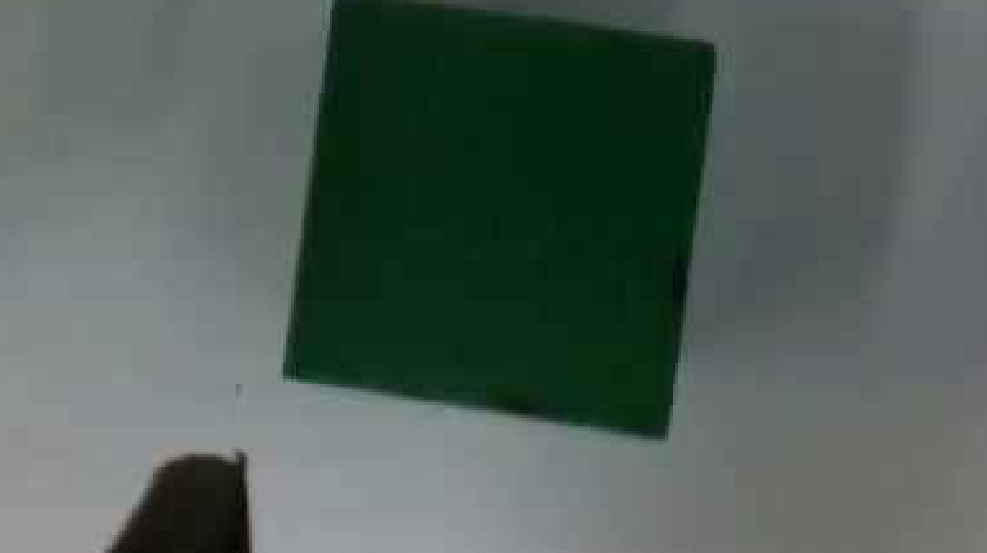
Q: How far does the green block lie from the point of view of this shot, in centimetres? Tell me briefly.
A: Its depth is about 19.8 centimeters.
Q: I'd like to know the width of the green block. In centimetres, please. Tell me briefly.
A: Looks like 4.8 centimeters.
